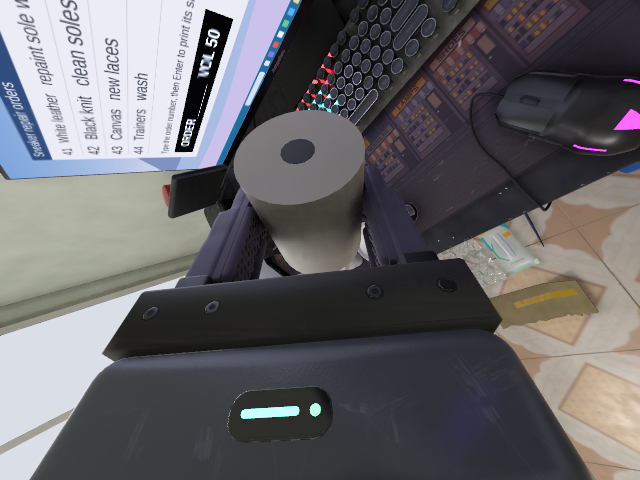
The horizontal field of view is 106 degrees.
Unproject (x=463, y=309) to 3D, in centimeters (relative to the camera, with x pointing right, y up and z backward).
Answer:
(3.2, -1.6, -5.5)

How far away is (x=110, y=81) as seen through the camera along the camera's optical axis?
30.9cm

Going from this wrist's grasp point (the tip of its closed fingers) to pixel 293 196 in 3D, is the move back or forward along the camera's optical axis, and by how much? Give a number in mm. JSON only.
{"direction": "back", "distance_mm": 53}

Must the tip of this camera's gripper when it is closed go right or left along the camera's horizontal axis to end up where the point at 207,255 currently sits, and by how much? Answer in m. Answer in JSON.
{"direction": "left", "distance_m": 0.040}

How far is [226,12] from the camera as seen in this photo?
0.29 meters

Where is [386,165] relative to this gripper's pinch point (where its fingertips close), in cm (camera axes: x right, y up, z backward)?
(11.2, 9.2, -24.0)

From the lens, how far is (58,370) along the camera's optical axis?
4.888 ft

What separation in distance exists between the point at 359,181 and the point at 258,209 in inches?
1.85

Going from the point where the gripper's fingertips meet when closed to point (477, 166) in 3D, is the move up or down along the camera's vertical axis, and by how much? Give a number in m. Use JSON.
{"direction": "up", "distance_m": 0.064}

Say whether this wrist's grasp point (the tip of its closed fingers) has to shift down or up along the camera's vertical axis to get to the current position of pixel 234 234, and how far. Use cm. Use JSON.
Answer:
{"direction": "down", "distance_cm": 2.5}

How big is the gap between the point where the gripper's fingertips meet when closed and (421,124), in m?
0.27

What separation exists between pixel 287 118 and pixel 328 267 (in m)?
0.09

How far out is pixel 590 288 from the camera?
2.552 ft

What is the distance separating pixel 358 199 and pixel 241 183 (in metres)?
0.05

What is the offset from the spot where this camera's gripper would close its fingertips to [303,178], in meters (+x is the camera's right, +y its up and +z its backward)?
(-0.001, -0.002, 0.049)

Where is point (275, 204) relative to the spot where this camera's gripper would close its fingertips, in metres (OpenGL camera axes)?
(-0.012, -0.014, 0.054)

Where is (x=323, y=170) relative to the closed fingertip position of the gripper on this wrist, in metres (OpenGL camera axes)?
(0.007, 0.001, 0.049)

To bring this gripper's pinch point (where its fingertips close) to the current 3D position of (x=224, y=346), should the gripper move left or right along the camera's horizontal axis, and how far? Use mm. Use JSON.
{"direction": "left", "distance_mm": 17}

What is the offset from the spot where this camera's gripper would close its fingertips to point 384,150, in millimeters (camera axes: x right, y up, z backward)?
(108, 115, -236)

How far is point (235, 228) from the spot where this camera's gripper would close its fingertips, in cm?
5.7
